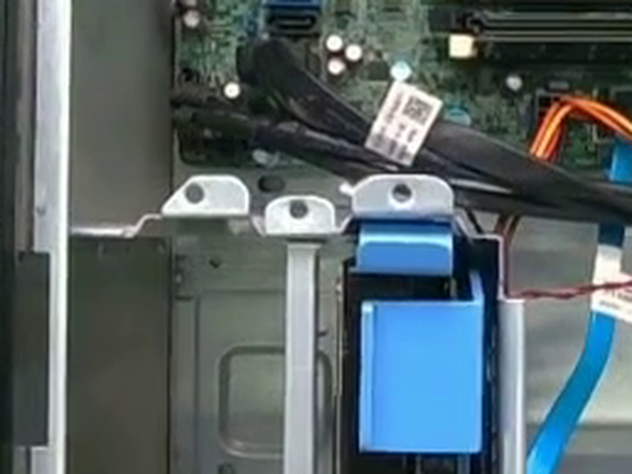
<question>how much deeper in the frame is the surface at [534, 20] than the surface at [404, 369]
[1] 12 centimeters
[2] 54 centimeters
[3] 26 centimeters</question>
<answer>[1] 12 centimeters</answer>
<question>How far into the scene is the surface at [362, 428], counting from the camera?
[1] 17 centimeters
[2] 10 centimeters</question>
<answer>[1] 17 centimeters</answer>
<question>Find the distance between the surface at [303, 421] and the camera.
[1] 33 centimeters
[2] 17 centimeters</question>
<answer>[2] 17 centimeters</answer>
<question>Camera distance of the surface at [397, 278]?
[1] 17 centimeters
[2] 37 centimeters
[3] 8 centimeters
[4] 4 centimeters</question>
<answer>[1] 17 centimeters</answer>
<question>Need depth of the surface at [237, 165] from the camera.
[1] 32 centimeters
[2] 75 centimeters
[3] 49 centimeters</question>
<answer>[1] 32 centimeters</answer>
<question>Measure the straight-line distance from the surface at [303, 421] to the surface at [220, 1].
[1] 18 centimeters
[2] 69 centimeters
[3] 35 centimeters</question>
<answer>[1] 18 centimeters</answer>
